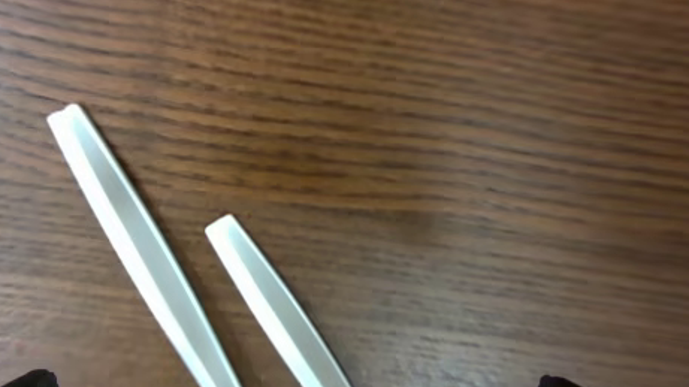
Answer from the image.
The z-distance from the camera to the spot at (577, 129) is 5in.
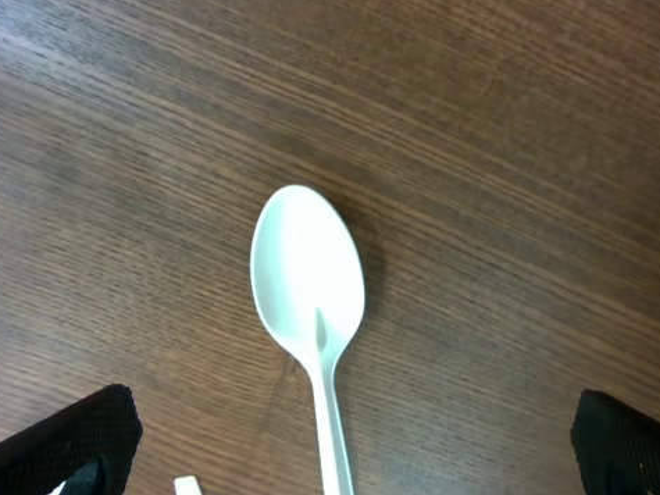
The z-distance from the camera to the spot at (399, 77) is 6in.
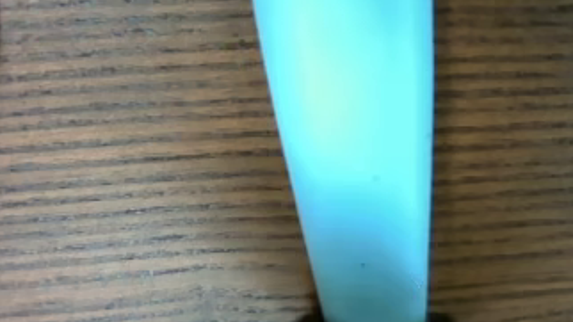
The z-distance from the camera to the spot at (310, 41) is 3in.
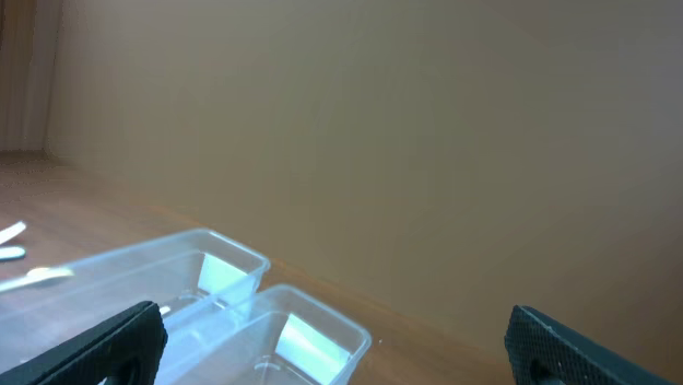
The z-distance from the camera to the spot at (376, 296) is 26in.
